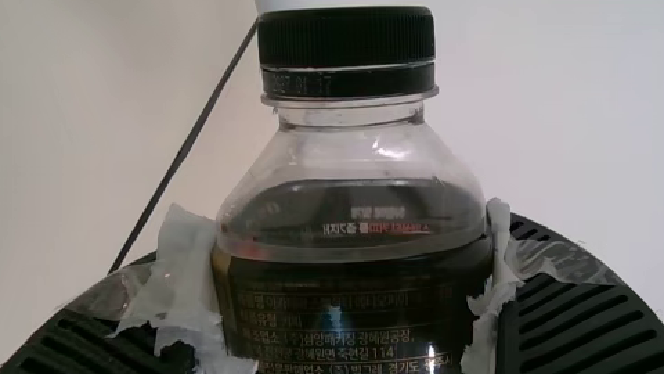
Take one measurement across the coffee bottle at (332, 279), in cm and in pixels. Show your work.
Real size ≈ 5.0 cm
Endpoints: (215, 279), (484, 279)
Apparent size = 484 - 215 = 269 px
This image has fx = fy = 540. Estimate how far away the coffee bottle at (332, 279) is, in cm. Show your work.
Depth = focal length · real size / apparent size = 540 · 5.0 / 269 = 10.0 cm
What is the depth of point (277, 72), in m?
0.100
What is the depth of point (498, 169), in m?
0.692
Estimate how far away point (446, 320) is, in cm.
9.7
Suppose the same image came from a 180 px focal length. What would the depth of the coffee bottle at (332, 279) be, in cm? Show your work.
Depth = focal length · real size / apparent size = 180 · 5.0 / 269 = 3.3 cm
